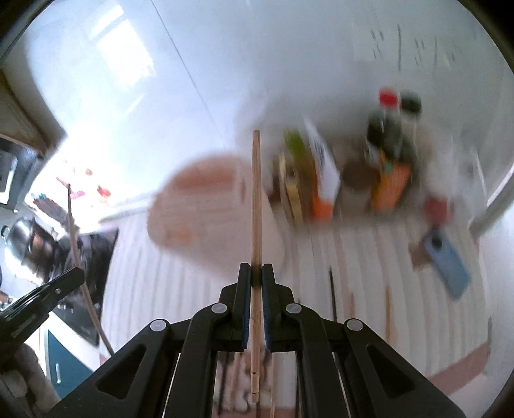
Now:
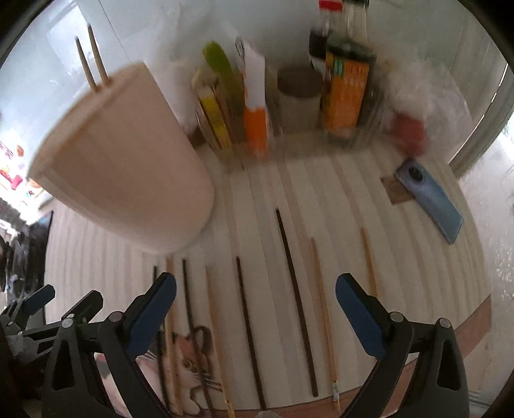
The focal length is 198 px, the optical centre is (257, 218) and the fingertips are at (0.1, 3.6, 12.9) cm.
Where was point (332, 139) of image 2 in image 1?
[376, 215]
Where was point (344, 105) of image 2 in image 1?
[389, 195]
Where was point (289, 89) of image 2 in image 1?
[349, 181]
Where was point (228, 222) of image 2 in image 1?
[293, 275]
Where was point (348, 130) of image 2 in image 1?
[390, 211]
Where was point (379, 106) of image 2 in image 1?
[416, 191]
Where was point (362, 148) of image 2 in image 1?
[398, 221]
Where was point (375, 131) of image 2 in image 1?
[411, 208]
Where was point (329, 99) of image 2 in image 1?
[378, 188]
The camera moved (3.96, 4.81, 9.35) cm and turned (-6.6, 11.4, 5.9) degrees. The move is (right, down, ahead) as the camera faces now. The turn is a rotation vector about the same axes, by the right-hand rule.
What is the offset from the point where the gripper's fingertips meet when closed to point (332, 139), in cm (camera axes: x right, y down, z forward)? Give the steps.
In image 1: (376, 215)
Lens distortion: too large to triangulate
Depth by eye ~ 23.9 cm
Right of the camera ~ 10.1 cm
Down from the camera ~ -10.7 cm
Offset = (right, down, depth) - fingertips = (10.1, -10.7, 23.9) - (0.1, 3.6, 12.9) = (10.0, -14.3, 11.0) cm
Between the fingers? no
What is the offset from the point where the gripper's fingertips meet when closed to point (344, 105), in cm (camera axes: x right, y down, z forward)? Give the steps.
In image 1: (389, 195)
Lens distortion: too large to triangulate
Depth by eye ~ 20.9 cm
Right of the camera ~ 11.4 cm
Down from the camera ~ -14.7 cm
Offset = (right, down, depth) - fingertips = (11.4, -14.7, 20.9) - (0.1, 3.6, 12.9) = (11.3, -18.3, 8.0) cm
Between the fingers? no
